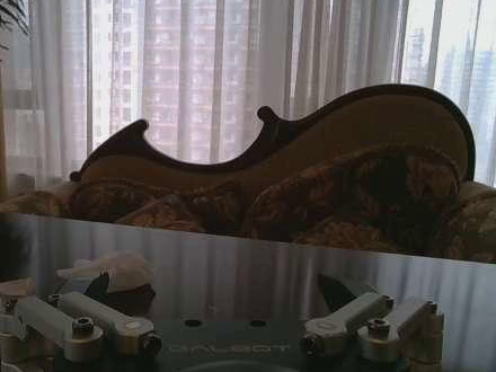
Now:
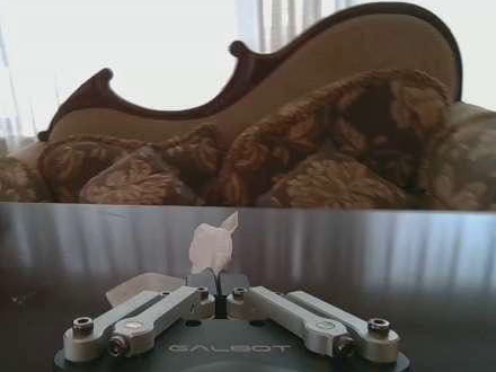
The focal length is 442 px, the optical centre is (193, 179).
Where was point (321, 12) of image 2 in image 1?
[344, 89]
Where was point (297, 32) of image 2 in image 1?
[320, 103]
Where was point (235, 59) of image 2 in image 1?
[261, 122]
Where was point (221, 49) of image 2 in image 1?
[249, 112]
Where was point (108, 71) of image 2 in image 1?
[144, 122]
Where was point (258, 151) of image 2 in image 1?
[278, 208]
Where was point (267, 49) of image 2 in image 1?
[292, 116]
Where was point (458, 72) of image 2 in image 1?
[469, 153]
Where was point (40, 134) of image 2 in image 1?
[71, 174]
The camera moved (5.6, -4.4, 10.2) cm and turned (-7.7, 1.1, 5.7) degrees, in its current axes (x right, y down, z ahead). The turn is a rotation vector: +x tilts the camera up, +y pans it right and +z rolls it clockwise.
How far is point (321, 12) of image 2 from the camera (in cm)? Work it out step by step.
Same point in image 1: (344, 89)
Lens distortion: small
Corrected for the turn = (344, 89) rotated by (7.7, -1.1, -5.7) degrees = (327, 11)
Shift in x = 327 - 321 = 6 px, too small to triangulate
Depth ≈ 210.5 cm
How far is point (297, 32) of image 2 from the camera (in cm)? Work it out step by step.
Same point in image 1: (320, 103)
Lens distortion: small
Corrected for the turn = (320, 103) rotated by (7.7, -1.1, -5.7) degrees = (304, 28)
Shift in x = 304 - 297 = 7 px, too small to triangulate
Depth ≈ 215.9 cm
